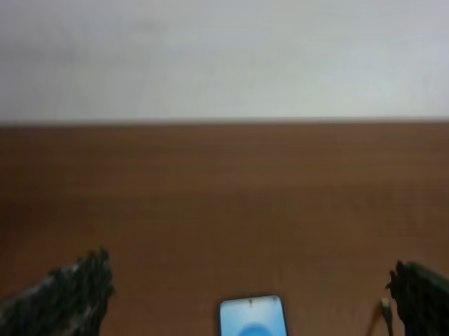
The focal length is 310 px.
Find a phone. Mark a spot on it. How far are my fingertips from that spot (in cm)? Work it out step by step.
Where the fingertips would meet: pixel (254, 275), depth ≈ 9.5 cm
Phone: pixel (252, 316), depth ≈ 35.1 cm
Ahead = object depth − fingertip depth = 35.1 − 9.5 = 25.6 cm
Right of the fingertips ≈ -0.6 cm
Down from the fingertips ≈ 13.8 cm
Straight-line distance = √(ahead² + right² + down²) = √(25.6² + (-0.6)² + 13.8²) = 29.1 cm
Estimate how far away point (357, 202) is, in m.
0.477
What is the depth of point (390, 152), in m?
0.552
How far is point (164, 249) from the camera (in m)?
0.399
